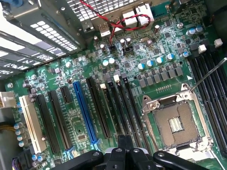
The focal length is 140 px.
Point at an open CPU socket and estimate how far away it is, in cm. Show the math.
Location: (175, 124)
Endpoints: (150, 136), (203, 117)
Apparent span = √((203 − 150)² + (136 − 117)²) = 56 px
Actual span ≈ 7.7 cm
Depth = focal length × actual span ÷ apparent span = 140 × 7.7 ÷ 56 = 19.2 cm
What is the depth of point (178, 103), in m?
0.192
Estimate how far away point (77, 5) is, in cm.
14.0
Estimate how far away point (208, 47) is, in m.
0.174
